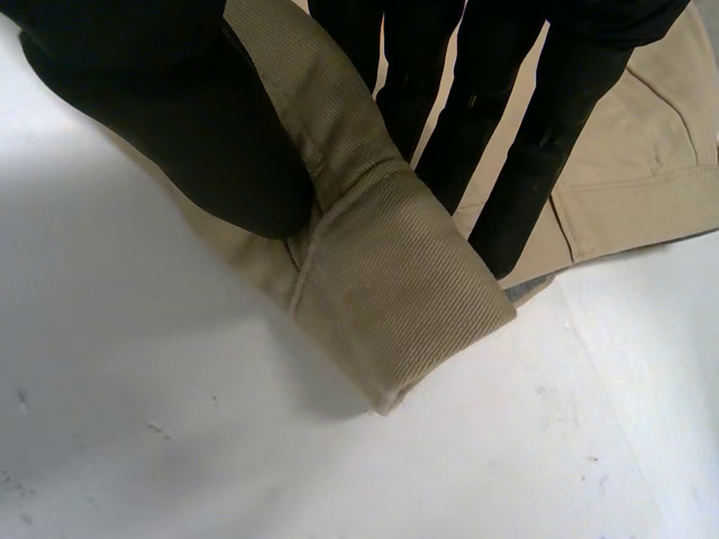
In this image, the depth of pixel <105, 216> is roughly 13 centimetres.
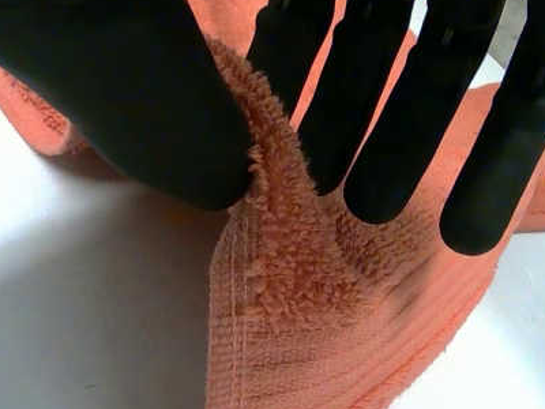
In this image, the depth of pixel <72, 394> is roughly 14 centimetres.
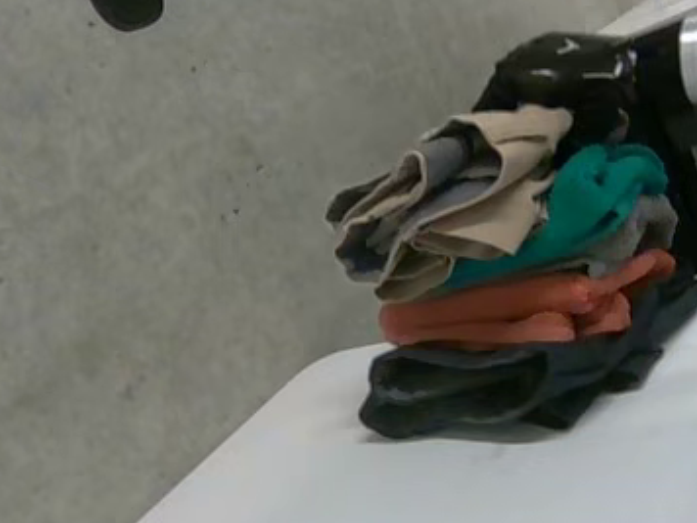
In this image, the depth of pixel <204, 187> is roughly 92 centimetres.
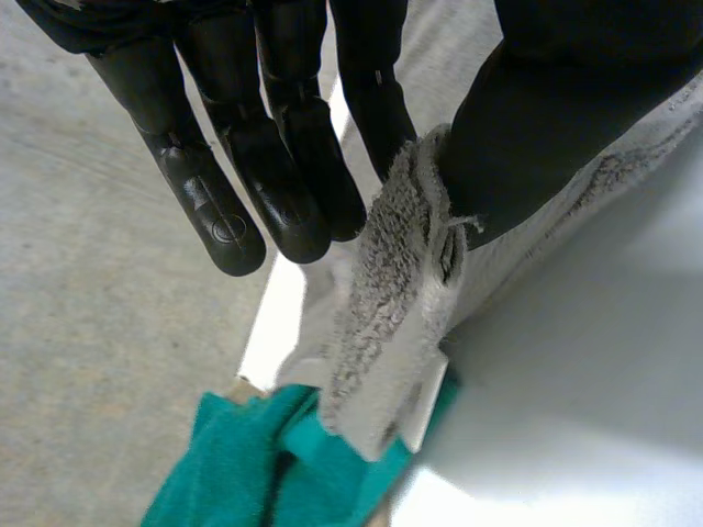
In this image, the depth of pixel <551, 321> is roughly 18 centimetres.
